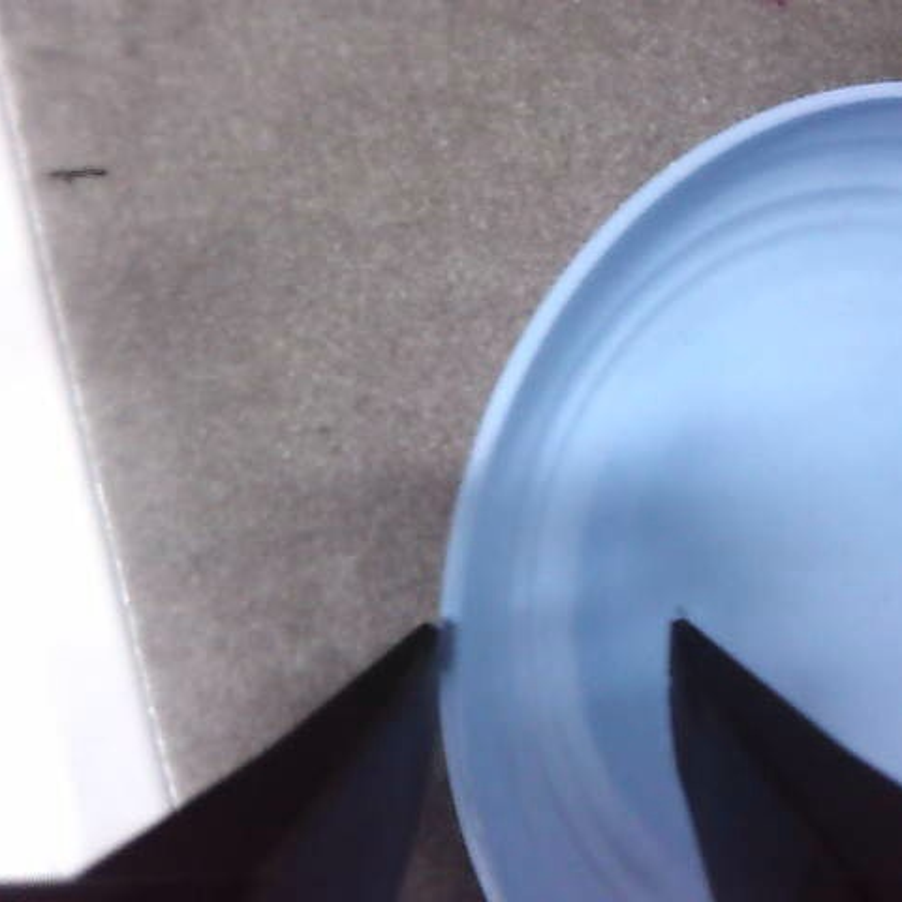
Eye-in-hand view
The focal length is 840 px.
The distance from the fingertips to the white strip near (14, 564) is 9cm.
